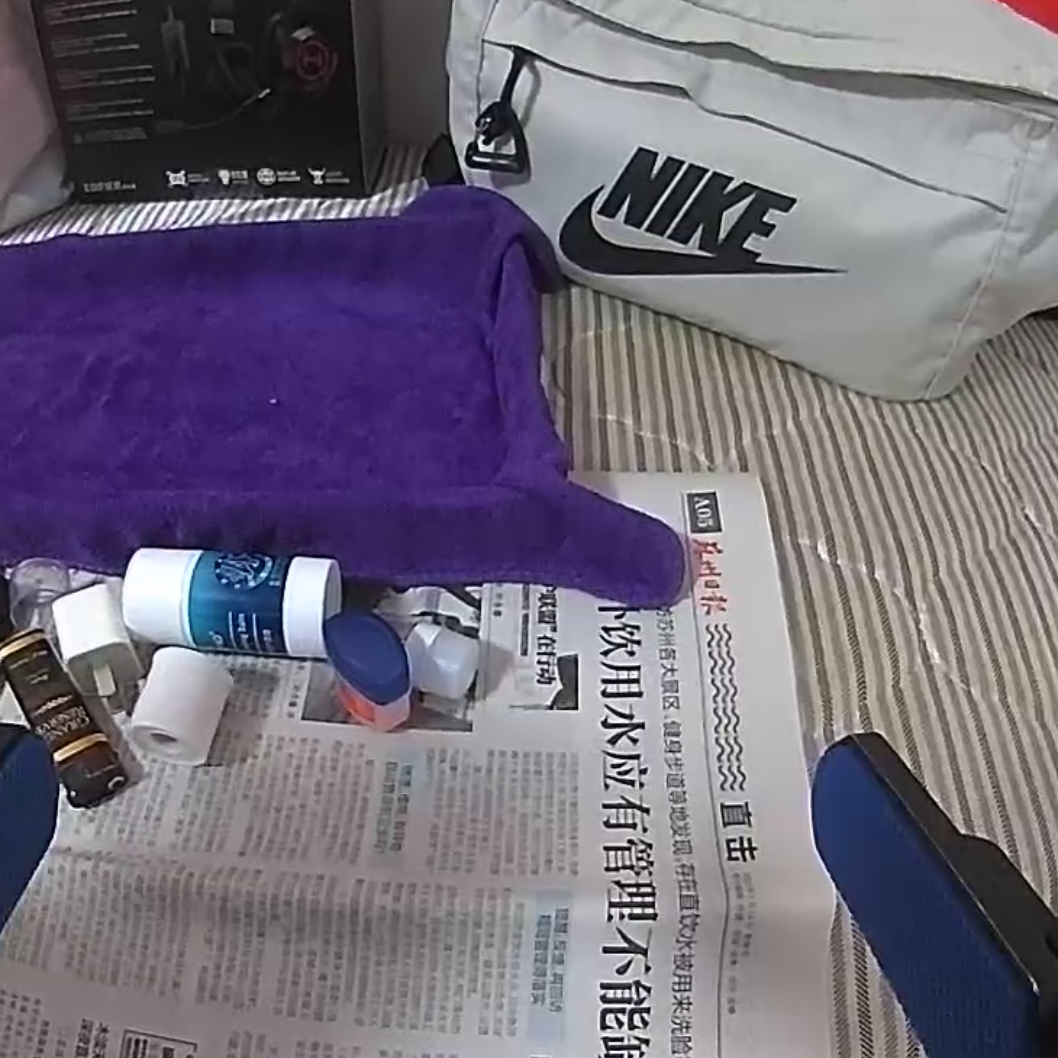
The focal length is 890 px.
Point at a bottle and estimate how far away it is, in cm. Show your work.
Pixel: (213, 602)
Edge pixels: (227, 653), (235, 553)
Size in the image = √((235 - 227)² + (653 - 553)²) = 100 px
Real size ≈ 3.5 cm
Distance from the camera = focal length · real size / size in the image = 890 · 3.5 / 100 = 31.1 cm
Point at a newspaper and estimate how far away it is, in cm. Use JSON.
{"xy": [431, 1047], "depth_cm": 22.0}
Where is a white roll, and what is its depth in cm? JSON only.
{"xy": [173, 725], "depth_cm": 27.5}
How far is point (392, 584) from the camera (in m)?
0.343
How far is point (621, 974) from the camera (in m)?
0.232
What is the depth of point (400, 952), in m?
0.240
